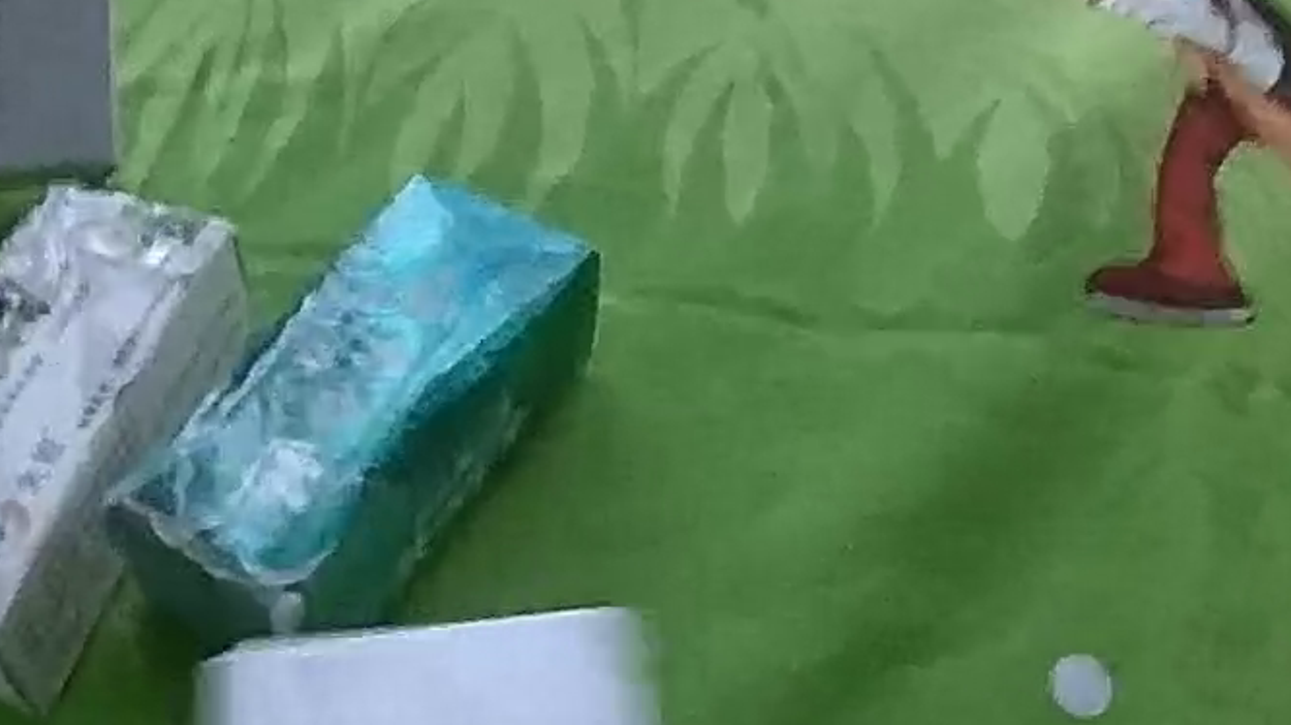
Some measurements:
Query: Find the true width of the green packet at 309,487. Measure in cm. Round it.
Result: I'd say 3 centimeters.
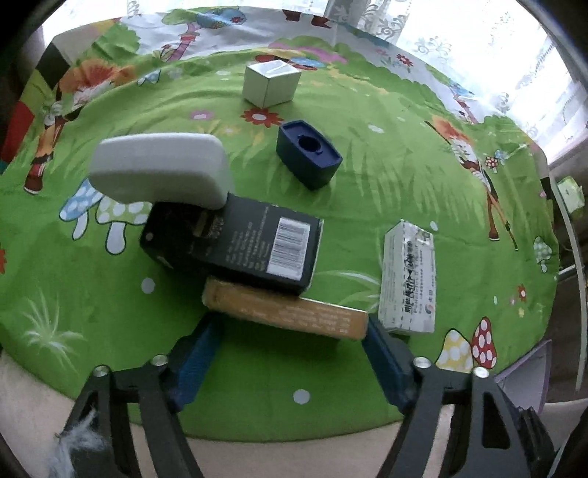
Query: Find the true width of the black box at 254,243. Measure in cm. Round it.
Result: I'd say 4 centimeters.
